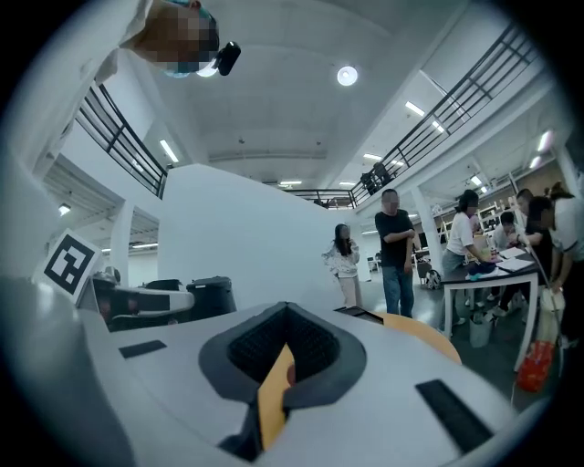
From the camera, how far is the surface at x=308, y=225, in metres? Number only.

2.531

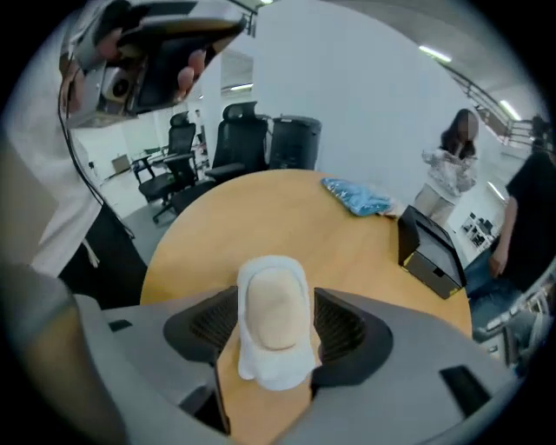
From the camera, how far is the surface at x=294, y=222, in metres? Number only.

0.336

